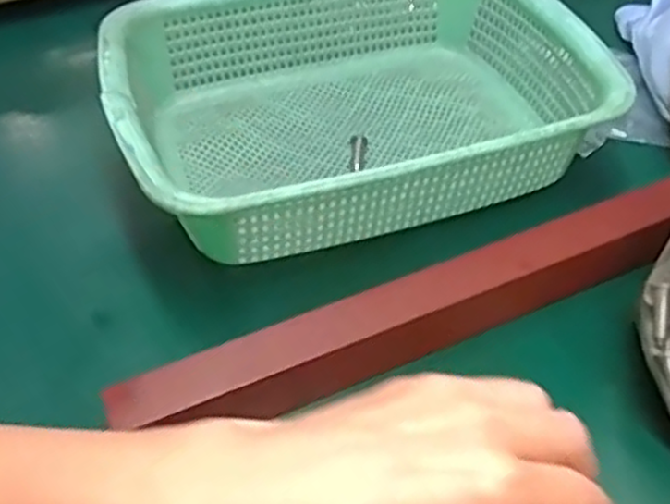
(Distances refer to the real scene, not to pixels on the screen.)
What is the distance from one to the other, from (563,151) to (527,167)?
0.025m

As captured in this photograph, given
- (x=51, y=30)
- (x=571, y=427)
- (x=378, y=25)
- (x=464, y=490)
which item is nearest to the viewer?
(x=464, y=490)

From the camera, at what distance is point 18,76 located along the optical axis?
2.035 ft

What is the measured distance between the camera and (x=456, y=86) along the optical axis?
53.3cm

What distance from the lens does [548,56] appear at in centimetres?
48.9

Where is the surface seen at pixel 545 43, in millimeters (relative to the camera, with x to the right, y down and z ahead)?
(143, -142, 493)

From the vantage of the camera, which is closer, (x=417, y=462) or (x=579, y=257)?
(x=417, y=462)

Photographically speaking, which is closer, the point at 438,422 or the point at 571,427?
the point at 438,422

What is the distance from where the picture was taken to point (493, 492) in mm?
204

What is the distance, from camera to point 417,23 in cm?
56.2

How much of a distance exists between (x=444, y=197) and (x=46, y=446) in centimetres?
25.5

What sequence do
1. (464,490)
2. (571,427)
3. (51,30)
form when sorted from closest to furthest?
1. (464,490)
2. (571,427)
3. (51,30)

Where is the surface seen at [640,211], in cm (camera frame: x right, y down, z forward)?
(16.9, -2.2, 40.3)

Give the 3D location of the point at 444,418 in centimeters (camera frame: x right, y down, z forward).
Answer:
(3.3, 5.0, 22.1)

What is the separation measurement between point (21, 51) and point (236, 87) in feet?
0.706

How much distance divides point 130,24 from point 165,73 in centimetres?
4.2

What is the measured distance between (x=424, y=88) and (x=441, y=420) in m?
0.361

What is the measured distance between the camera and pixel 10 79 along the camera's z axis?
2.035 feet

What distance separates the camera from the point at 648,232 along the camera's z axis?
1.308 ft

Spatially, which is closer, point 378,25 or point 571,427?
point 571,427

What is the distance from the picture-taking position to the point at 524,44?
20.20 inches

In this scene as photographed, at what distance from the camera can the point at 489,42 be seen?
548mm

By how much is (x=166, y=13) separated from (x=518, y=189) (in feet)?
0.853
